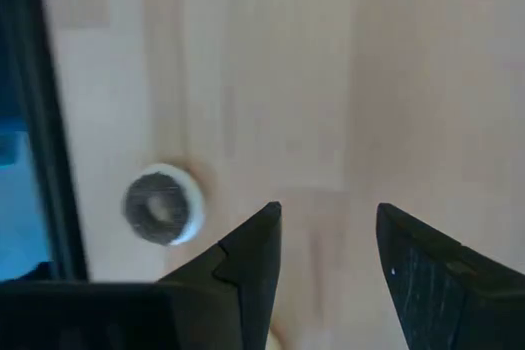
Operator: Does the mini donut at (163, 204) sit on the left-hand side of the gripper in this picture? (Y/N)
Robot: Y
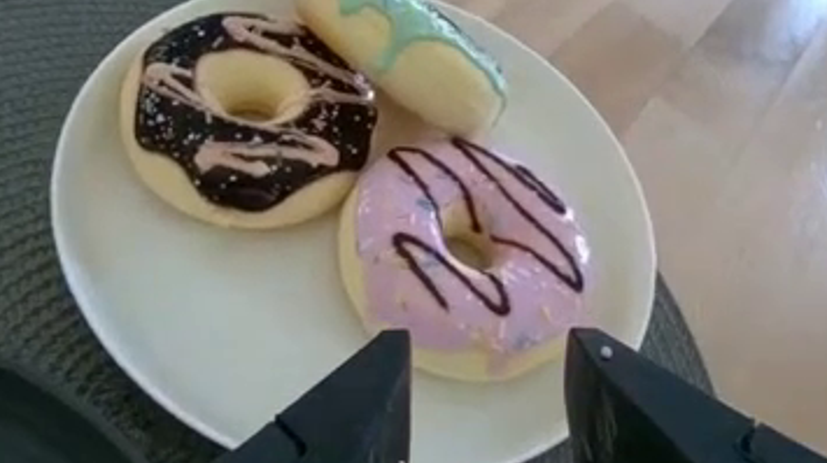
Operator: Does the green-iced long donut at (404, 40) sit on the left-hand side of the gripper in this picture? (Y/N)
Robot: Y
